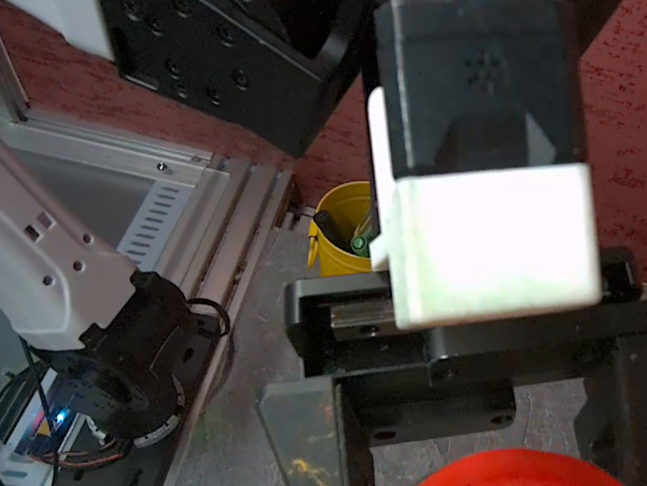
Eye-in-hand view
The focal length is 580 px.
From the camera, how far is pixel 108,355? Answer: 43.2 cm
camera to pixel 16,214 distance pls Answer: 39.3 cm
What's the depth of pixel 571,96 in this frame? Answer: 10.5 cm
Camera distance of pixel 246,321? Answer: 63.2 cm
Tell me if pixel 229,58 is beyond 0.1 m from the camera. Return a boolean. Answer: true
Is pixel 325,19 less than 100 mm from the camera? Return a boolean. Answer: false
